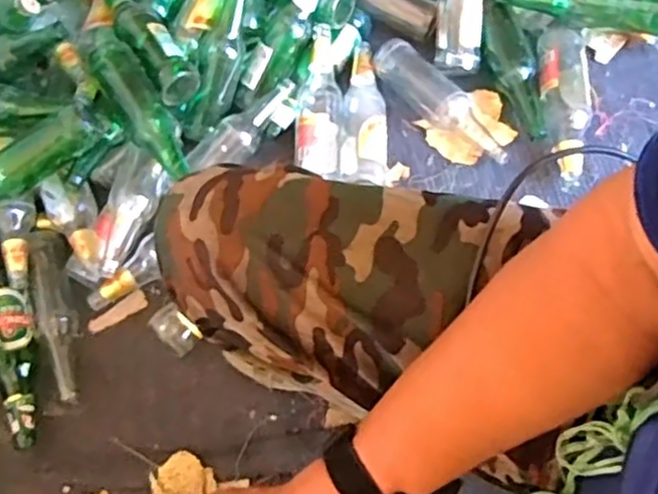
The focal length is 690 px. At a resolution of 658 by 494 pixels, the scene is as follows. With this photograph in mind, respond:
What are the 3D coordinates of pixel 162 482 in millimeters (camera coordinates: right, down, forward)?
(-220, 307, 920)

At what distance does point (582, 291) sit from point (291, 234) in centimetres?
17.6

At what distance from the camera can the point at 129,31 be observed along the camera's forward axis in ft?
3.399

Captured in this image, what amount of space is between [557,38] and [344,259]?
0.789 metres

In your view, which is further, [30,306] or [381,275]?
[30,306]

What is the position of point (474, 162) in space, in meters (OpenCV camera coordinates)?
(0.221, -0.130, 1.041)

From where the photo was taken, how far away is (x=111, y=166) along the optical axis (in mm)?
1058

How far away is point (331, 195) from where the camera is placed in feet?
1.510

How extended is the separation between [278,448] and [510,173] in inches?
20.04

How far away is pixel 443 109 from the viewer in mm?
1041

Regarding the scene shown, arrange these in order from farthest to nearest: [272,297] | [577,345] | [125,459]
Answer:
[125,459]
[272,297]
[577,345]

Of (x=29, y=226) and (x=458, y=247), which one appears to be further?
(x=29, y=226)

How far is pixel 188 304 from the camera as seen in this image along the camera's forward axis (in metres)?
0.479

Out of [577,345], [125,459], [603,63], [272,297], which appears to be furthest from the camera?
[603,63]

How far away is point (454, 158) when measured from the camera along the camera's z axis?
1.054 metres

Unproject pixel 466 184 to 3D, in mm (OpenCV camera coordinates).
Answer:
(206, -96, 1032)

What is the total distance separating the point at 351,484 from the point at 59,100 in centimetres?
81.2

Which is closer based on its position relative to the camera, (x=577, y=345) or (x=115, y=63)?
(x=577, y=345)

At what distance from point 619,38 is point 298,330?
2.899ft

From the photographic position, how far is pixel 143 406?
38.49 inches

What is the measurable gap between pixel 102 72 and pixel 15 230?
0.867 feet

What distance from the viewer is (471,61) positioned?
3.445 ft

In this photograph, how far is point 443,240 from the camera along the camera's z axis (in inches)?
17.72
